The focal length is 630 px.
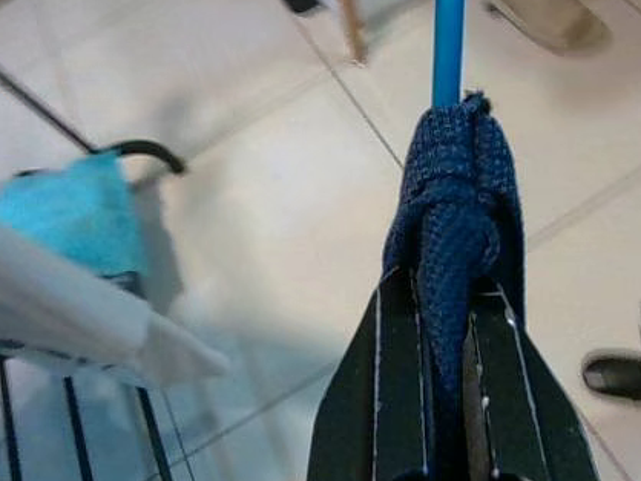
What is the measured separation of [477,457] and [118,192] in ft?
3.931

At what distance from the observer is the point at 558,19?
1182 millimetres

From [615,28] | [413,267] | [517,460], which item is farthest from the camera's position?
[615,28]

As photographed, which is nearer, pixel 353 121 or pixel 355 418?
pixel 355 418

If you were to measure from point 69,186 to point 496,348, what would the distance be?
1201mm

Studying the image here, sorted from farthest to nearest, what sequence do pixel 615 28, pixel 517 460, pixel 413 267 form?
1. pixel 615 28
2. pixel 413 267
3. pixel 517 460

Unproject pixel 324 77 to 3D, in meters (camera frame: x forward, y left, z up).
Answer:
(1.336, -0.009, 0.354)

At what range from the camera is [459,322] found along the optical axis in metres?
0.081

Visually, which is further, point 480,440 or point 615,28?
point 615,28

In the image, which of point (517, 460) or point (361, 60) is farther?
point (361, 60)

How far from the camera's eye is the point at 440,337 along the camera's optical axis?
0.079 meters

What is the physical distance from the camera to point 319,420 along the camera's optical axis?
0.075 m

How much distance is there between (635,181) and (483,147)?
1.058 m

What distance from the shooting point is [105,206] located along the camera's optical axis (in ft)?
3.812

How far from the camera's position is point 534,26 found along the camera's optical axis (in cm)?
120.7

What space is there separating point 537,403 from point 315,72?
133.7 cm

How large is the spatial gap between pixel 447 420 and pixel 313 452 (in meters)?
0.017

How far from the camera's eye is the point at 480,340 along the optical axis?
0.256 feet

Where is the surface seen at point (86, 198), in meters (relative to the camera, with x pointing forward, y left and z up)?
(1.160, 0.416, 0.077)

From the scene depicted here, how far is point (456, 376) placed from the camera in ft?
0.256

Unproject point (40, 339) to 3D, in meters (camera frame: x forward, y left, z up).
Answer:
(0.729, 0.306, -0.108)

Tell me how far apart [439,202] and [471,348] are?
23mm

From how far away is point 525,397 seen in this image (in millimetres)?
71
